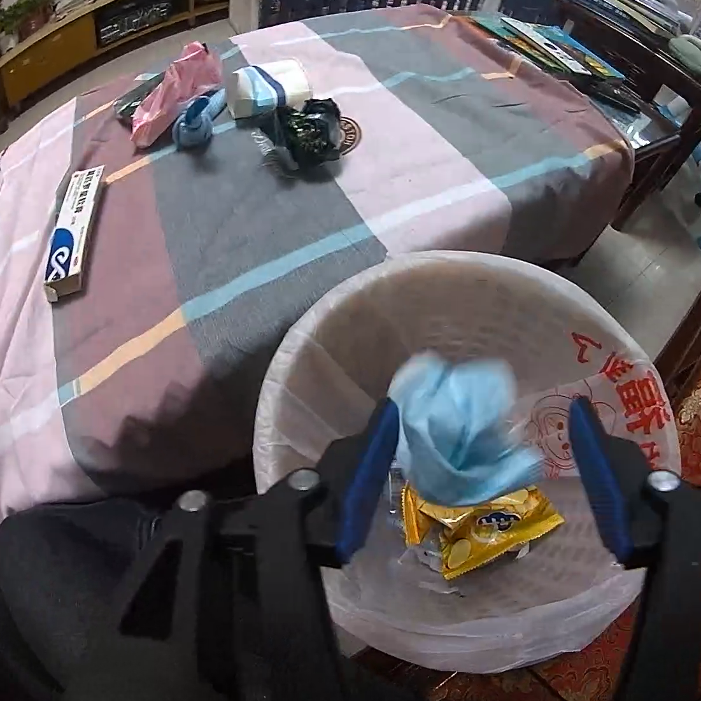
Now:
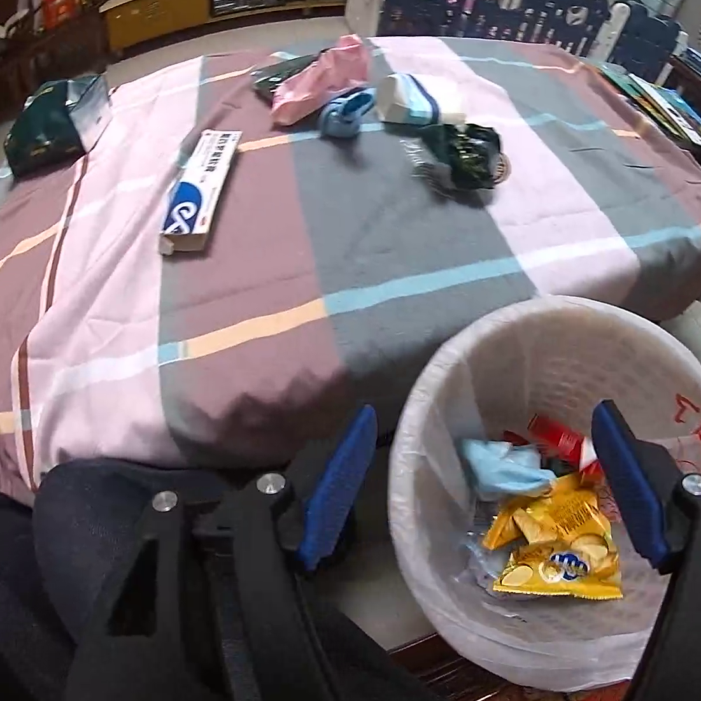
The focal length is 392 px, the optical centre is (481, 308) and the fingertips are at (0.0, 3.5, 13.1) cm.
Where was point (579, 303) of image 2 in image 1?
[434, 256]
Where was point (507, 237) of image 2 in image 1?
[356, 204]
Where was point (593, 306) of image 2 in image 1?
[451, 257]
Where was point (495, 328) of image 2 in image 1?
[341, 300]
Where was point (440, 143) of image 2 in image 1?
[275, 127]
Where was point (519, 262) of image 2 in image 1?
[370, 228]
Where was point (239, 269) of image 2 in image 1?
[111, 299]
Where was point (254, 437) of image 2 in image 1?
[150, 457]
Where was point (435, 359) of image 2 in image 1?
[282, 345]
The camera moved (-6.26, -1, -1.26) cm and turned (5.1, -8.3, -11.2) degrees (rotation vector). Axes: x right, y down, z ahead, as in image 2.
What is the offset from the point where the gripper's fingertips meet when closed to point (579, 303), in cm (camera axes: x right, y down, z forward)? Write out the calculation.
Match in image 1: (434, 256)
Lens distortion: small
With the camera's turn undone = (434, 256) rotated by (-5.1, 8.3, 11.2) degrees = (498, 289)
Shift in x = 498 − 579 = -81 px
Pixels from centre = 498 − 481 = 17 px
Depth = (focal length × move right − pixels from centre × move ahead) ÷ shift = (392 × (-6.26) − 17 × (-1.26)) ÷ (-81) = (-2453.92 − (-21.42)) ÷ (-81) = -2432.5 ÷ (-81) = 30.0 cm
Right of the camera = (x − centre x) × depth ÷ focal length = (579 − 481) × 30.0 ÷ 392 = 7.5 cm
Down from the camera = (y − centre y) × depth ÷ focal length = (303 − 308) × 30.0 ÷ 392 = -0.4 cm
From the fingertips = (right, down, depth) − fingertips = (7.5, -0.4, 30.0) − (0.0, 3.5, 13.1) = (7.5, -3.9, 16.9) cm
Would closing now pinch that exact spot? no
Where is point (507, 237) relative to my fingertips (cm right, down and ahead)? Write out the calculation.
Match in image 1: (356, 204)
Lens distortion: too large to triangulate
Estimated depth ≈ 32.7 cm
Right of the camera = (x − centre x) × depth ÷ focal length = (507 − 481) × 32.7 ÷ 392 = 2.2 cm
Down from the camera = (y − centre y) × depth ÷ focal length = (237 − 308) × 32.7 ÷ 392 = -5.9 cm
From the fingertips = (right, down, depth) − fingertips = (2.2, -5.9, 32.7) − (0.0, 3.5, 13.1) = (2.2, -9.4, 19.6) cm
Would closing now pinch that exact spot? no
